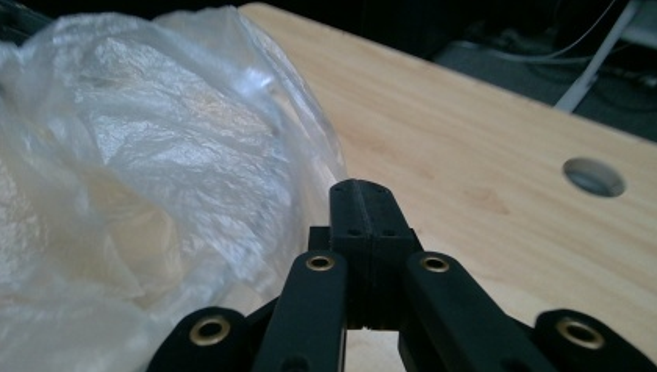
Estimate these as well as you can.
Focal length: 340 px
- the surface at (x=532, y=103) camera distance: 382 millimeters.
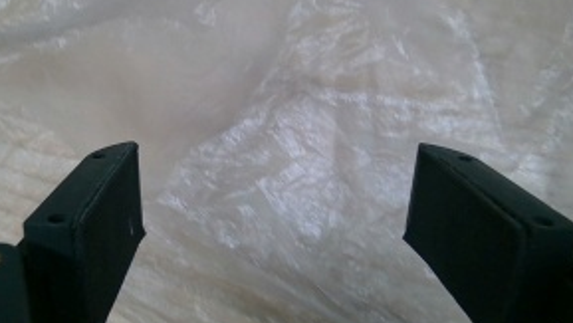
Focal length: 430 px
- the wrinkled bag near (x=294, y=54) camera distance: 158 millimeters.
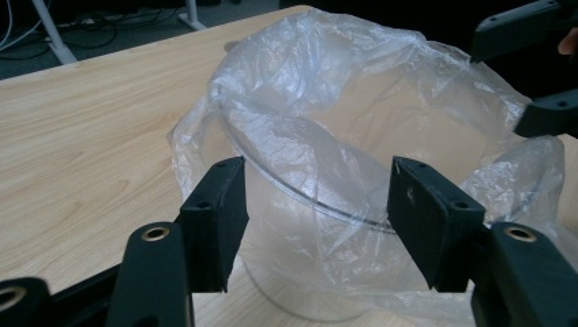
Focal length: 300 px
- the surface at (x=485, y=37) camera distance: 169 millimeters.
